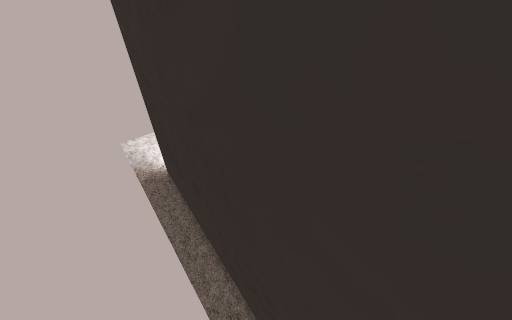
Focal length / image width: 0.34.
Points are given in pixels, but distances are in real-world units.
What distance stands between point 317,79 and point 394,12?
65 mm

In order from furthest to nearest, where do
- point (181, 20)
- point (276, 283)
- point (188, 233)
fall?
point (188, 233)
point (276, 283)
point (181, 20)

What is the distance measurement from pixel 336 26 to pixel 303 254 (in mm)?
321

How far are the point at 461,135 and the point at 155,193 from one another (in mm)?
1534

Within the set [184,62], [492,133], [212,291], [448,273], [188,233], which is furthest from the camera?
[188,233]

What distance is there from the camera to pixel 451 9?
0.10 meters

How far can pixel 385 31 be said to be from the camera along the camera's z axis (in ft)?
0.39

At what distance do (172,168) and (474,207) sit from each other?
4.087 ft

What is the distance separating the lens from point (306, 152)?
21.8 cm

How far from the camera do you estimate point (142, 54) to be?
0.61 metres

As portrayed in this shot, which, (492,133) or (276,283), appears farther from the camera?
(276,283)

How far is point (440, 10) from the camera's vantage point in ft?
0.33

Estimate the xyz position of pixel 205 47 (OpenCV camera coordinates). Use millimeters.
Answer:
(-79, -177, 294)

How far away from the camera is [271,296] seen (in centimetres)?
59.8

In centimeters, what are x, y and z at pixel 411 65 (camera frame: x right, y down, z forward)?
(9.7, -5.9, 11.7)

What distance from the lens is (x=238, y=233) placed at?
595 mm

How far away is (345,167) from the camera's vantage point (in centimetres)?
18.5

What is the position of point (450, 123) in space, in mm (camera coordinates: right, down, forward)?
(119, -22, 114)

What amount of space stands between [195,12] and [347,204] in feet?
1.10

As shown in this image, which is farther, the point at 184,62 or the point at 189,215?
the point at 189,215

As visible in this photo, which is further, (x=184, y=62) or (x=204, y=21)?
(x=184, y=62)

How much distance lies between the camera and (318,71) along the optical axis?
0.17m

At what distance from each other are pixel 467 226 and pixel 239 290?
1.23m
